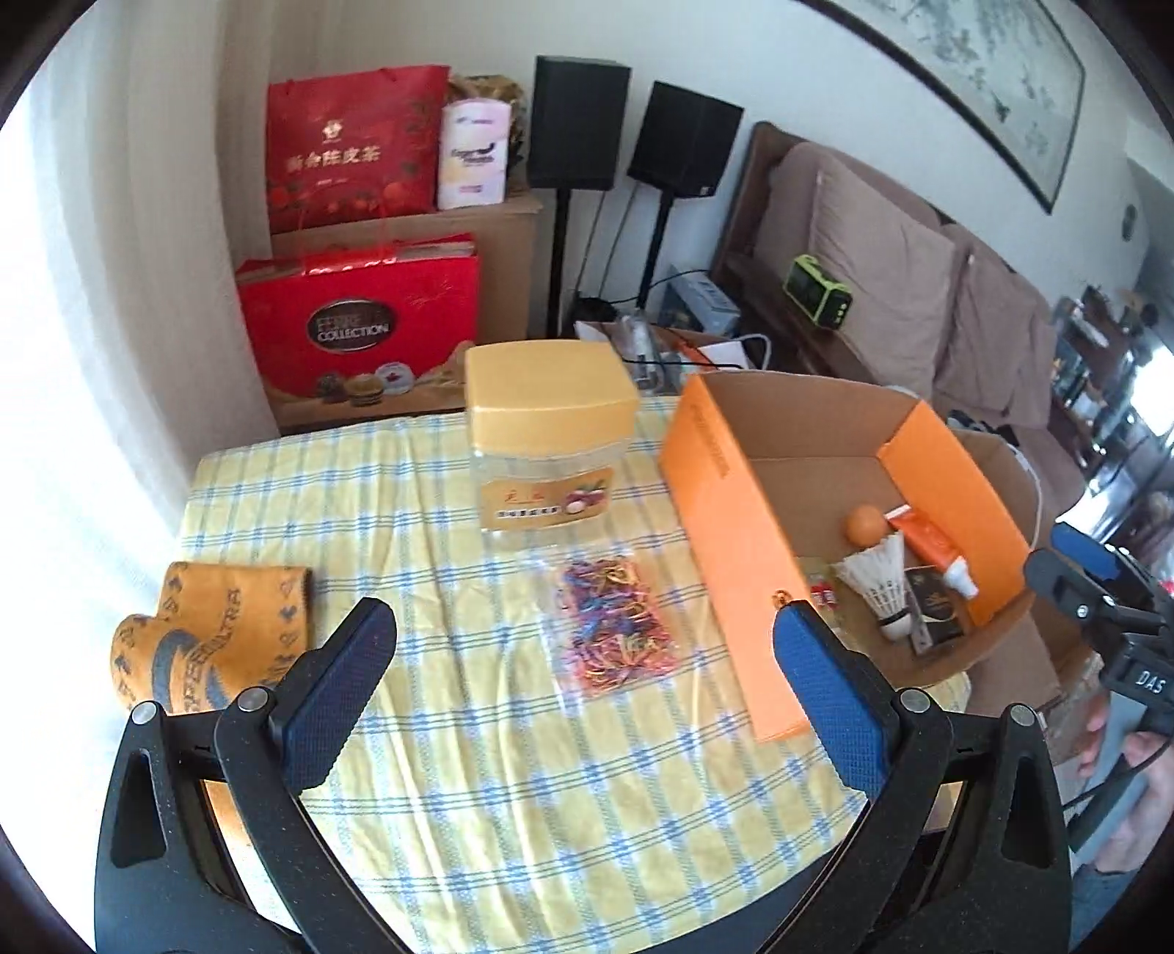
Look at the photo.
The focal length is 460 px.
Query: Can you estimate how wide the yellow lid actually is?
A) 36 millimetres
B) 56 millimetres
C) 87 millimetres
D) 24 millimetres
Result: C
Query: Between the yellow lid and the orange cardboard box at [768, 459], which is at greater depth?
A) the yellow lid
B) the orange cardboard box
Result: B
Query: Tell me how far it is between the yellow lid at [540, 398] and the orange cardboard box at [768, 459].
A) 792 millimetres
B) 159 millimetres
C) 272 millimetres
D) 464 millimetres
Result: C
